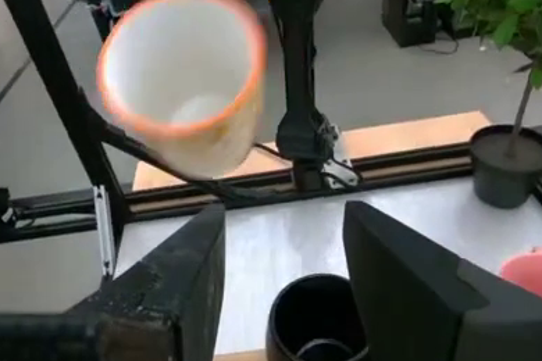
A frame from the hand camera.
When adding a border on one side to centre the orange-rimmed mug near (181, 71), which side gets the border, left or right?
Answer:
left
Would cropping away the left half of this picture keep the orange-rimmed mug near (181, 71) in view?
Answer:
no
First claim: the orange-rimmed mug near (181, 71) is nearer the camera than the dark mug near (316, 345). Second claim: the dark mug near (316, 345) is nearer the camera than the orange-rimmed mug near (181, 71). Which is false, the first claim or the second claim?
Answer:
the second claim
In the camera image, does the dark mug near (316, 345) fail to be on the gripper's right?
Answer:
no
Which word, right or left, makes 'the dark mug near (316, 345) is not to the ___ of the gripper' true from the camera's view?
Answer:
left
